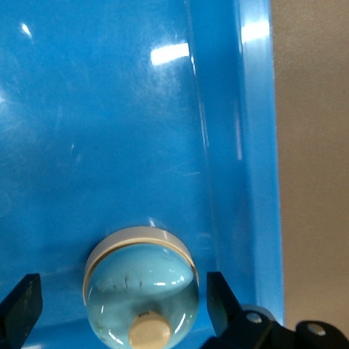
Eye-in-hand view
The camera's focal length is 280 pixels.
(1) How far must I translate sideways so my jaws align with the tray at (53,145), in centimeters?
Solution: Left by 3.4 centimeters
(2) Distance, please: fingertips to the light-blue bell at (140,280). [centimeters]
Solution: 3.7 centimeters
